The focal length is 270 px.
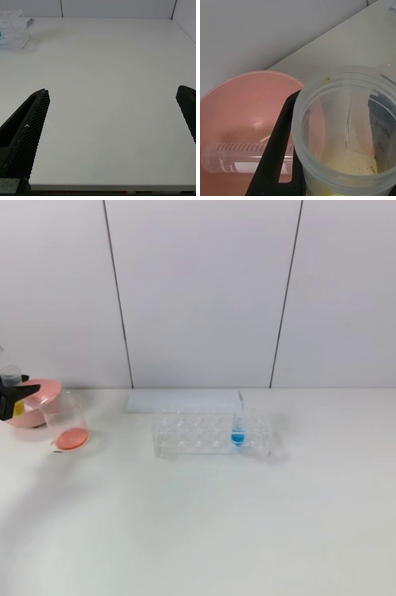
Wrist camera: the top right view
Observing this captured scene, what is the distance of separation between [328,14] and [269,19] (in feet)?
0.271

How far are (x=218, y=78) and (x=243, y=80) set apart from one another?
0.296ft

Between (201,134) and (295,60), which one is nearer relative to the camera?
(201,134)

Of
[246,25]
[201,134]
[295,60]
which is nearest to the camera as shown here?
[201,134]

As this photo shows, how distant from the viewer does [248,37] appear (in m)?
0.334

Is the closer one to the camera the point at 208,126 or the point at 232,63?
the point at 208,126

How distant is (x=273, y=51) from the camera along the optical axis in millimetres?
364

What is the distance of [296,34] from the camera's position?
0.362 metres

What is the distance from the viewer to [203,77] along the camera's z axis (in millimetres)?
344

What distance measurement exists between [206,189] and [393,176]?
9.07 inches

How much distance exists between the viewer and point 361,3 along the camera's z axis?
37.3 cm

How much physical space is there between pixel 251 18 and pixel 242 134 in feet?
0.435

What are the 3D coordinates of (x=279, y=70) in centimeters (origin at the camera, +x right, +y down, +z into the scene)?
(-2.4, -3.7, 36.4)

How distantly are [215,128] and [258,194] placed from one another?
23.2 cm

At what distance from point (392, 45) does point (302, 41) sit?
0.396 ft

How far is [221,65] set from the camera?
0.343 m

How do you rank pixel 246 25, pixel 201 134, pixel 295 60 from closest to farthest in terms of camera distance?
pixel 201 134 → pixel 246 25 → pixel 295 60

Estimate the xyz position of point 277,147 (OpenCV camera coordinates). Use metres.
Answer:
(-0.007, 0.017, 0.090)

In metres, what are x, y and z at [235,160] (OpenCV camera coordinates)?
(-0.058, 0.059, 0.254)

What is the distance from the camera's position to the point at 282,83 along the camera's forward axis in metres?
0.259

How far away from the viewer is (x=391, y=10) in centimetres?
35.2

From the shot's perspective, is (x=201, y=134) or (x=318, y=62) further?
(x=318, y=62)

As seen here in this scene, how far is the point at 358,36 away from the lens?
35.1 cm
